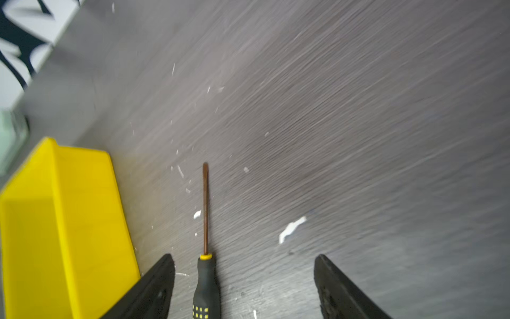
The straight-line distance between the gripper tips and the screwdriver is 13cm.
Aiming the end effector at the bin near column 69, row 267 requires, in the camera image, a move down.
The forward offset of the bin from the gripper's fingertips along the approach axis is 6cm.
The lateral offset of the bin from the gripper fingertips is 19cm left.
